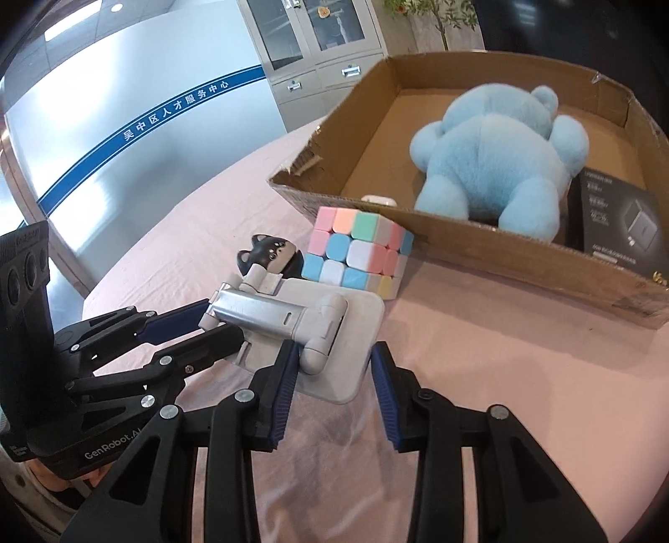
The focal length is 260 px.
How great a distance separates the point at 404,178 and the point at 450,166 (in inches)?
4.35

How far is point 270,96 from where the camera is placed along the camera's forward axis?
135.1 cm

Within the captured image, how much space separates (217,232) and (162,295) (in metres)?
0.14

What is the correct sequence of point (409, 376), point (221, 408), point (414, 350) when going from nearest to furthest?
point (221, 408) < point (409, 376) < point (414, 350)

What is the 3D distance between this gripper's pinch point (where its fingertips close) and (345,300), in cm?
2.4

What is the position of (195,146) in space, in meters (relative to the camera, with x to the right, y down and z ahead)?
(-0.779, -0.731, 1.180)

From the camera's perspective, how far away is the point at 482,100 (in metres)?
0.16

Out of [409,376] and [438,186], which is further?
[438,186]

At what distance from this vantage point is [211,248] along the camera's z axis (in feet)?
1.19

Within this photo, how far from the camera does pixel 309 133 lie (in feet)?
2.42

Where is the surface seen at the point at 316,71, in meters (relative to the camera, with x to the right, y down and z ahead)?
(-0.080, -1.077, 1.044)

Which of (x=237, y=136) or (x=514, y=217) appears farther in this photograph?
(x=237, y=136)

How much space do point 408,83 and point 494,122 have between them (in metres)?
0.31

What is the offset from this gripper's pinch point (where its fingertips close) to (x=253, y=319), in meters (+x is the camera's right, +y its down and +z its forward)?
(-0.045, -0.011, 0.007)

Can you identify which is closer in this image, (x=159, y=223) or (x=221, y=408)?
(x=221, y=408)

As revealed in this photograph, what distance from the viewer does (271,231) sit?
1.115 feet

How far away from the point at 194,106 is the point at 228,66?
344 mm

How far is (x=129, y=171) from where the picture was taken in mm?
947

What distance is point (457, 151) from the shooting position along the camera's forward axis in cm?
16.2

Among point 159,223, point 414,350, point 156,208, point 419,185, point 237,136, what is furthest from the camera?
point 237,136

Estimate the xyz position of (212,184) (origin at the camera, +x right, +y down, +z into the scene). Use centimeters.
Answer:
(-34.2, -25.8, 64.9)

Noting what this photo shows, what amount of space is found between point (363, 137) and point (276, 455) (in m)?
0.37

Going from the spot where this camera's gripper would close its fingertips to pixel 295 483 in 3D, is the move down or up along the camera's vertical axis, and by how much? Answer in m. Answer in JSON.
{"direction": "down", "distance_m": 0.095}

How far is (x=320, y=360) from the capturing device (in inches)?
4.55

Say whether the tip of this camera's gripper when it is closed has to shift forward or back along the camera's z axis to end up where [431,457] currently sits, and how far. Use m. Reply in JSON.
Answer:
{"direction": "back", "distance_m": 0.080}

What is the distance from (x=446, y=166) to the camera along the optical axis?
173 mm
